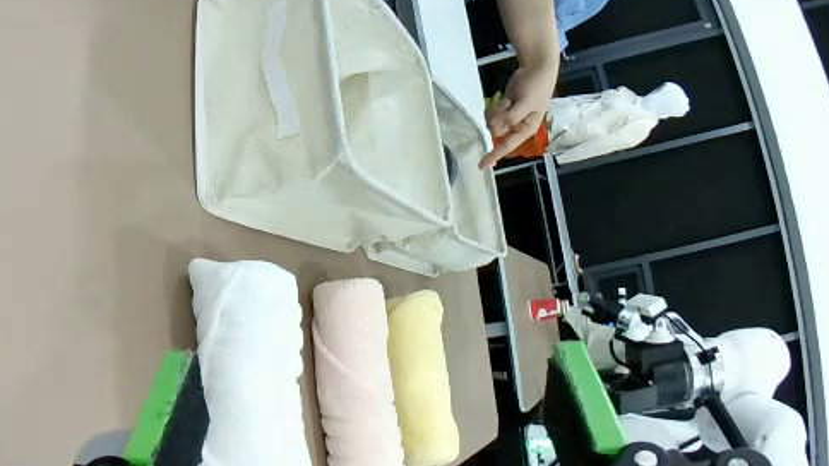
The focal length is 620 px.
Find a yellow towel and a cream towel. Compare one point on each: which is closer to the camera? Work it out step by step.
Yellow towel: at (415, 346), depth ≈ 70.6 cm
Cream towel: at (351, 312), depth ≈ 57.7 cm
Comparison: 57.7 < 70.6
Answer: cream towel
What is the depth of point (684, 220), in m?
3.690
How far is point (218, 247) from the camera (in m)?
0.496
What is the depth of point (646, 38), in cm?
403.1
